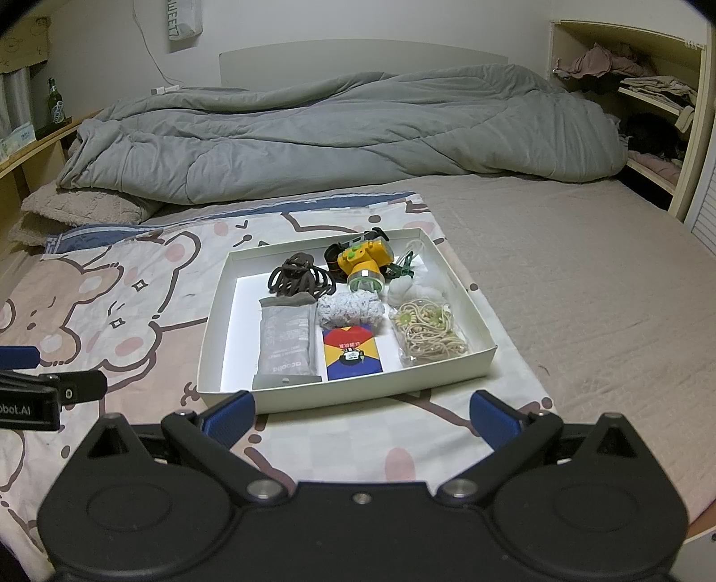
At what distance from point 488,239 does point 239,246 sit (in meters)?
0.472

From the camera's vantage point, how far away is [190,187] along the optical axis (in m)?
0.718

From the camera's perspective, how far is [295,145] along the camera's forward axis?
0.757 meters

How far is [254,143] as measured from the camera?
0.759 m

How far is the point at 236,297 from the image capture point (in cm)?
48.1

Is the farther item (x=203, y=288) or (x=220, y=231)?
(x=220, y=231)

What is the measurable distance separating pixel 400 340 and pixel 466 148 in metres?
0.660

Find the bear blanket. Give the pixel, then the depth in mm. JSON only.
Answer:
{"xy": [134, 314], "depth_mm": 458}

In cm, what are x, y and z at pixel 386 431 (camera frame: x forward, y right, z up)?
(31.7, 2.1, -12.0)

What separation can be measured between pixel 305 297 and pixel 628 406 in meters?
0.459

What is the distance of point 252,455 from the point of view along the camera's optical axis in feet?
0.978

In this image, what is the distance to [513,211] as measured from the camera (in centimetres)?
69.9

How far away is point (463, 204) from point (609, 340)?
454 millimetres

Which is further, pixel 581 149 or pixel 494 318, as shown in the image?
pixel 581 149

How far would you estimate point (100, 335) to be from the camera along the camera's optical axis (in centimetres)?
41.7

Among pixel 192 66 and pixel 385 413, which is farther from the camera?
pixel 192 66

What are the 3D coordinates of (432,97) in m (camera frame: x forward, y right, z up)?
(0.906, 0.217, 0.691)

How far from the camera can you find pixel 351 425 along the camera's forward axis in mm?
324

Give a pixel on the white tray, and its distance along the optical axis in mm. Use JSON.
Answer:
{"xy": [214, 323], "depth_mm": 390}

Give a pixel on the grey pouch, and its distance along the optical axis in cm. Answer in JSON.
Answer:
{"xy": [287, 345], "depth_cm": 37.8}
